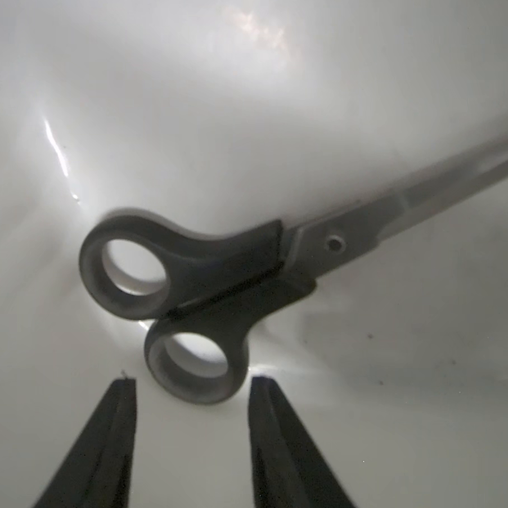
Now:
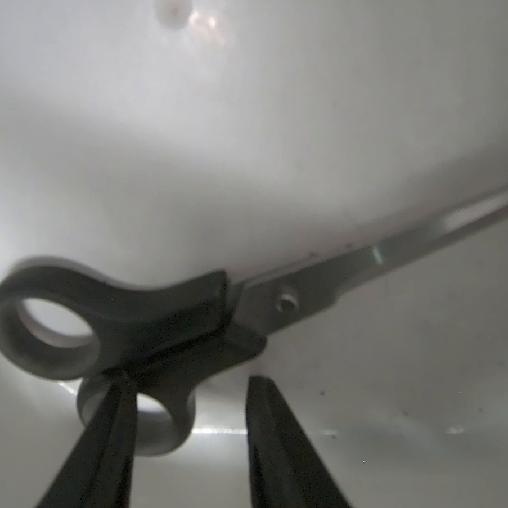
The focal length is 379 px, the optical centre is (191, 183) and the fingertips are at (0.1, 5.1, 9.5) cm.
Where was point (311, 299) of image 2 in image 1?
[357, 241]
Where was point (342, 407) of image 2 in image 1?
[388, 350]
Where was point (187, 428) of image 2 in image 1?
[242, 373]
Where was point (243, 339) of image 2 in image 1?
[296, 280]
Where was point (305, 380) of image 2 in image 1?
[353, 323]
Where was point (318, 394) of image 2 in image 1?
[365, 337]
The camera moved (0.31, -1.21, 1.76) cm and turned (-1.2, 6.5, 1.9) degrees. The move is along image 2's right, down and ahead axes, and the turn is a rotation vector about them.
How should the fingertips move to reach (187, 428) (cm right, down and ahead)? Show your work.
Same point in image 1: (242, 373)
Lens distortion: small
With the camera's turn undone = (242, 373) rotated by (1.2, -6.5, -1.9) degrees = (204, 360)
Parallax in y = 360 - 428 = -68 px
Pixels from centre = 360 - 183 = 177 px
Depth = (focal length × move down - pixels from centre × move ahead) / parallax = (379 × (-1.21) - 177 × 1.76) / (-68) = (-458.59 - 311.52) / (-68) = -770.11 / (-68) = 11.3 cm
Right of the camera ≈ -0.1 cm
Down from the camera ≈ 6.8 cm
Offset = (right, down, depth) - fingertips = (-0.1, 6.8, 11.3) - (0.1, 5.1, 9.5) = (-0.2, 1.7, 1.8) cm
If I closed now, would that point be between the fingertips? no
